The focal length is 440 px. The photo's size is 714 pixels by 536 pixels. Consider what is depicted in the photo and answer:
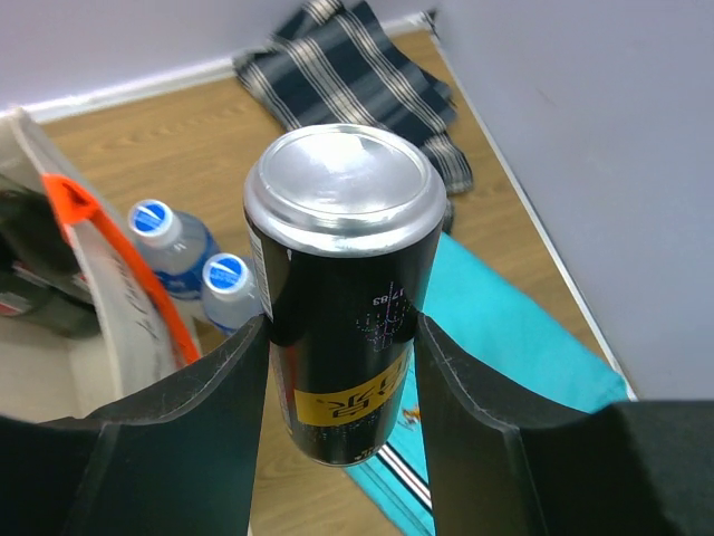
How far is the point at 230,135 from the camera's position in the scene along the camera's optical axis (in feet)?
1.940

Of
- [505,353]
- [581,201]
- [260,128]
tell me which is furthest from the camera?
[260,128]

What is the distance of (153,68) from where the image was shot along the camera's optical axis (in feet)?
1.999

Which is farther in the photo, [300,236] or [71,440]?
[300,236]

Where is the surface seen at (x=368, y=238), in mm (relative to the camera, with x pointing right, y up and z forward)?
(2, 8, 105)

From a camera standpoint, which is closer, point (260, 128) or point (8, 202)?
point (8, 202)

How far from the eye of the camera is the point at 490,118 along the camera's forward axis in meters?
0.656

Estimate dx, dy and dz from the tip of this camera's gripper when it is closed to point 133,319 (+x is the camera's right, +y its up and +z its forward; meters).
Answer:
(-0.144, -0.013, 0.140)

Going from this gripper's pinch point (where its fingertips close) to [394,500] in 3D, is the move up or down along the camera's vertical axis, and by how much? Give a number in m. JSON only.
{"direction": "down", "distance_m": 0.211}

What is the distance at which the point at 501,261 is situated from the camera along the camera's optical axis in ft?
1.805

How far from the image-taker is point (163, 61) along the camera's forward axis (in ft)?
1.990

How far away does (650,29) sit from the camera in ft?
1.277

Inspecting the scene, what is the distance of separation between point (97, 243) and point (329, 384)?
219mm

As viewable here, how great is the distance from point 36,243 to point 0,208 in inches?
1.50

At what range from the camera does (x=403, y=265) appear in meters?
0.114

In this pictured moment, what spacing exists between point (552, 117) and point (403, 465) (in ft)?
1.452

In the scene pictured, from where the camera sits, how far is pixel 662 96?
0.399 meters

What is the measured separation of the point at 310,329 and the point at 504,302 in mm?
414

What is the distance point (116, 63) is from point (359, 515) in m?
0.637

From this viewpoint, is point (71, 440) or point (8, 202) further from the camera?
point (8, 202)

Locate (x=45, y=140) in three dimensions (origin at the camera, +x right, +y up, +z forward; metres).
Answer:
(-0.220, 0.091, 0.302)

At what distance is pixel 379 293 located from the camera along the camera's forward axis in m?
0.117

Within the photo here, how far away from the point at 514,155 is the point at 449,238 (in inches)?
8.06

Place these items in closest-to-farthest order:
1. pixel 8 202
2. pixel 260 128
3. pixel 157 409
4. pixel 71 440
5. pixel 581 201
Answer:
pixel 71 440
pixel 157 409
pixel 8 202
pixel 581 201
pixel 260 128

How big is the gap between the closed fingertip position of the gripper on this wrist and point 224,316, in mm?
207

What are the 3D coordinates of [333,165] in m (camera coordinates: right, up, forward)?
(-0.007, 0.028, 0.118)

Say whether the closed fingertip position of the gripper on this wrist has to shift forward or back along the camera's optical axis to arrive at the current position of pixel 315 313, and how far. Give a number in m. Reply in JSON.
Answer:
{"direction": "back", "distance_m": 0.028}
